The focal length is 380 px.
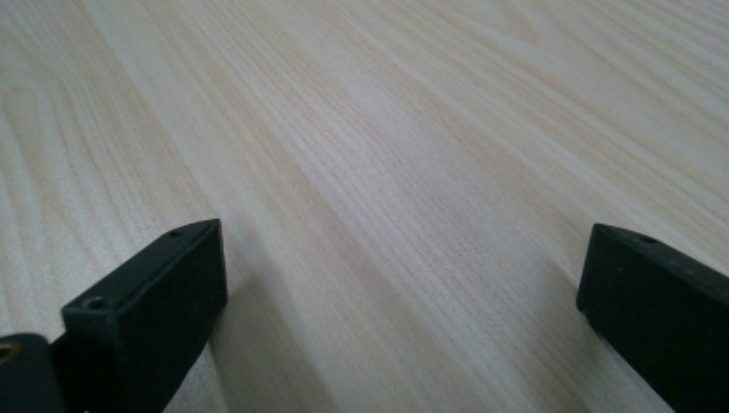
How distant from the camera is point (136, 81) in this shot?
0.440 ft

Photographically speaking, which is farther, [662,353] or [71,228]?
[71,228]

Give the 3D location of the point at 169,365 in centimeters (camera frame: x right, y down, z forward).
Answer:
(-3.1, 2.6, 6.0)

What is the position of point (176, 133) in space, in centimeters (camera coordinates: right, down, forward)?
(-6.2, -2.4, 12.3)

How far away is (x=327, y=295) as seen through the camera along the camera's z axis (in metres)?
0.098

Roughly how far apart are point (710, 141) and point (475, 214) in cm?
8.3

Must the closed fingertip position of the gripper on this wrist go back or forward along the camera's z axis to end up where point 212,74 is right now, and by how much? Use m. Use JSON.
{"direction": "forward", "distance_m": 0.023}

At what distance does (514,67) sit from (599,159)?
0.145ft

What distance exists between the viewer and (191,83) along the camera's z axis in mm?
133

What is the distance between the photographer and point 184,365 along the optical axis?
0.214ft

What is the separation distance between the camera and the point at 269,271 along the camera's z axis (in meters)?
0.101

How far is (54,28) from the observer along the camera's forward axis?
14.9 centimetres

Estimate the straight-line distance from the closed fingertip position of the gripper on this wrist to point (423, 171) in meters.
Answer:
0.020

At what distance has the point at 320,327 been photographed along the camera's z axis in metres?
0.094

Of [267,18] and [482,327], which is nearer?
[482,327]

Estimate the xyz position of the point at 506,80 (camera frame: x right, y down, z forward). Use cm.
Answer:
(5.1, -4.5, 13.2)

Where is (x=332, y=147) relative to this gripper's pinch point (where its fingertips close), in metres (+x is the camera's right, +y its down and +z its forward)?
(-0.019, -0.025, 0.007)

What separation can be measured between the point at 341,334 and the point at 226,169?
6.2 centimetres

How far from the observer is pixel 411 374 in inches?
3.50

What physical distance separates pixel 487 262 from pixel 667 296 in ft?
0.139

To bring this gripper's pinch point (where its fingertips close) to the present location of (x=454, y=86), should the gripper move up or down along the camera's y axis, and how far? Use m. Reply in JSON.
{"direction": "up", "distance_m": 0.048}

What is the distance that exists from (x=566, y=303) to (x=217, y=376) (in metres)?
0.089

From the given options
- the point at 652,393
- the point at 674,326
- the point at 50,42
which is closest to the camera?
the point at 674,326

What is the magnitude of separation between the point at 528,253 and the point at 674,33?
0.116 metres

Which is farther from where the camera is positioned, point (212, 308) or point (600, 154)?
point (600, 154)

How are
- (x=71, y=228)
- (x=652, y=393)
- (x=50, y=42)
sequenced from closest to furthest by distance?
(x=652, y=393) < (x=71, y=228) < (x=50, y=42)

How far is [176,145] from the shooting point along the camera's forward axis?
121mm
